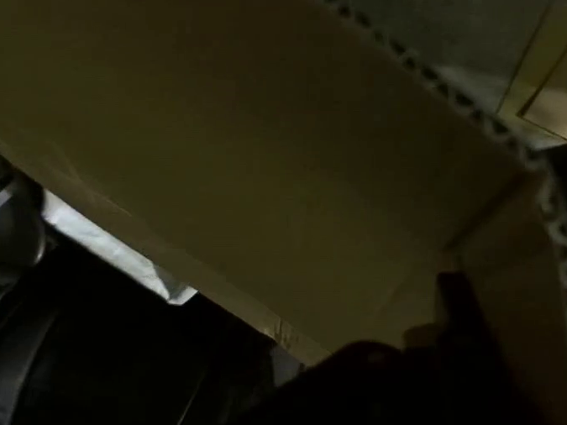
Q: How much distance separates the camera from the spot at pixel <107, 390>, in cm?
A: 134.6 cm
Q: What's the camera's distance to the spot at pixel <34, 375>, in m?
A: 1.350 m
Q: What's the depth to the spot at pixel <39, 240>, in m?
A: 1.544 m
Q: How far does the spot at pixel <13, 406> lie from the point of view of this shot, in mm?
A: 1311 mm
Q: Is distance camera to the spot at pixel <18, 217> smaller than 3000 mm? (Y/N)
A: Y
